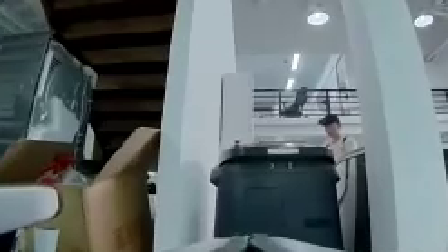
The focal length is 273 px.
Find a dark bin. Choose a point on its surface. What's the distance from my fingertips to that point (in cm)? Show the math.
Where the fingertips would meet: pixel (231, 229), depth ≈ 10.7 cm
Dark bin: pixel (278, 189), depth ≈ 112.2 cm
Ahead = object depth - fingertip depth = 112.2 - 10.7 = 101.5 cm
Right of the fingertips ≈ 13.0 cm
Down from the fingertips ≈ 32.4 cm
Distance = √(ahead² + right² + down²) = √(101.5² + 13.0² + 32.4²) = 107.3 cm
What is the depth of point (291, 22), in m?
6.565
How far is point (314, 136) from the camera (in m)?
5.558
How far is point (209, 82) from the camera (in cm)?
179.9
